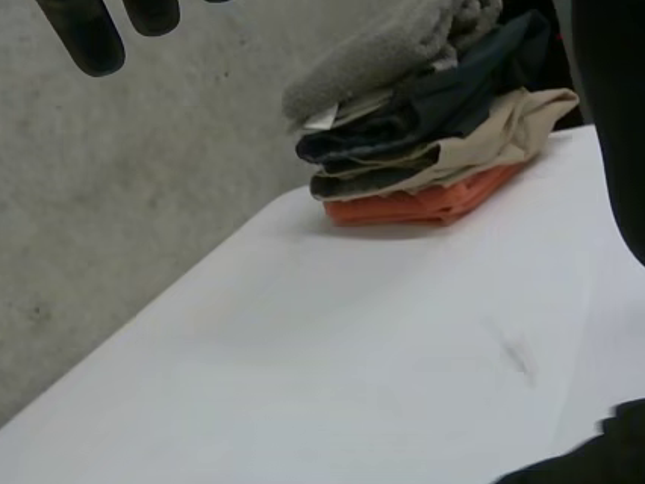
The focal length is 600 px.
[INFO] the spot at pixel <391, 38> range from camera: 52.9cm
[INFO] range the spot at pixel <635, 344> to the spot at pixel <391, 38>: 32.7cm
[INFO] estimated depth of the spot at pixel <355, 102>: 58.5cm
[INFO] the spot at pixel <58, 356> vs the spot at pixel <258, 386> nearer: The spot at pixel <258, 386>
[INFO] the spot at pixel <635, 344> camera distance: 35.0cm
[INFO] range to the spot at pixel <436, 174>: 54.5cm
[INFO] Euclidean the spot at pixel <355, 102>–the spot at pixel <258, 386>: 28.8cm
